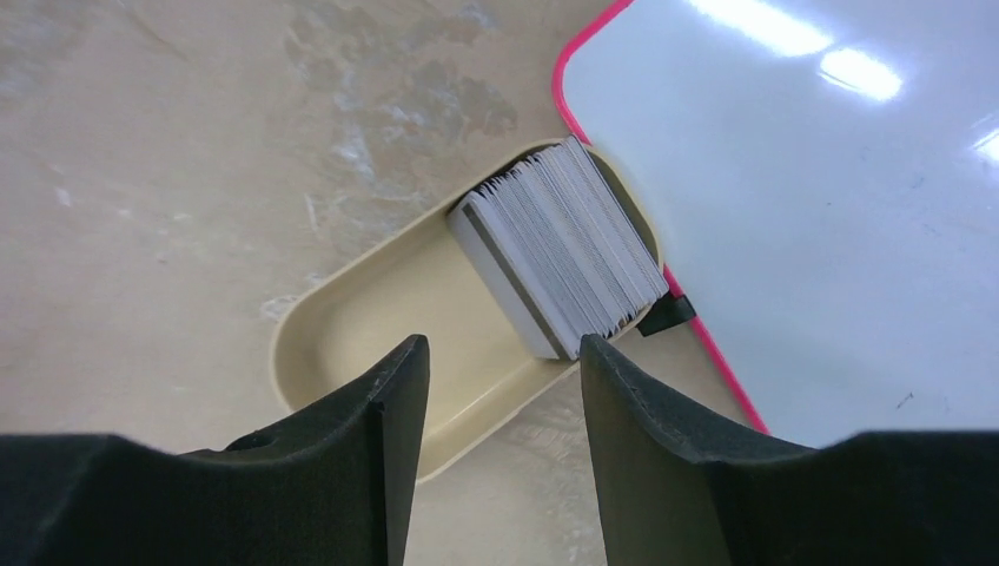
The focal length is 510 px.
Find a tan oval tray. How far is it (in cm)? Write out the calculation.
Location: (410, 289)
Edge pixels: (397, 234), (516, 411)
Apparent span = √((516 - 397)² + (411 - 234)²) = 213 px
Physical span ≈ 11.0 cm
Distance = focal length · physical span / apparent span = 510 · 11.0 / 213 = 26.3 cm
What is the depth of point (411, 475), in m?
0.120
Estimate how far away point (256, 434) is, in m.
0.079
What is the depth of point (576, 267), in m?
0.229
